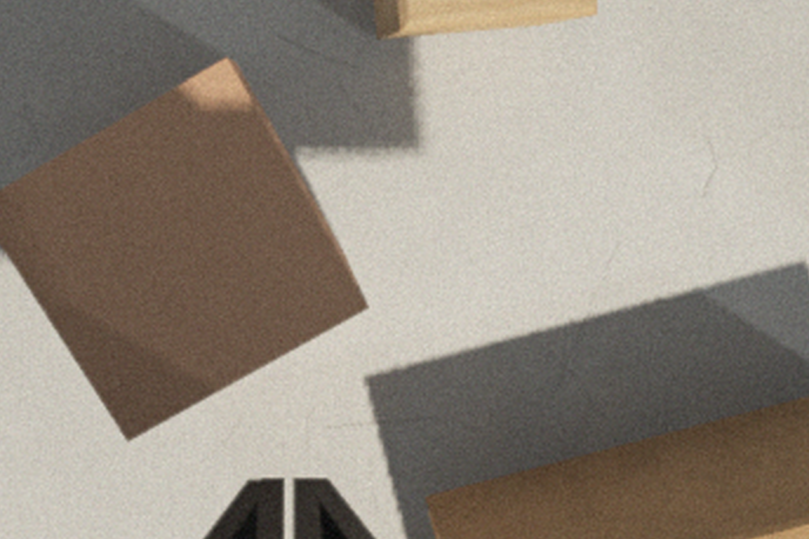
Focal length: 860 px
fingertip-to-cube @ (x=177, y=250) displacement (mm; use signs: + is right and up and forward): (-15, 33, 19)
Euclidean distance to the spot at pixel (x=603, y=342) from fingertips (mm): 79
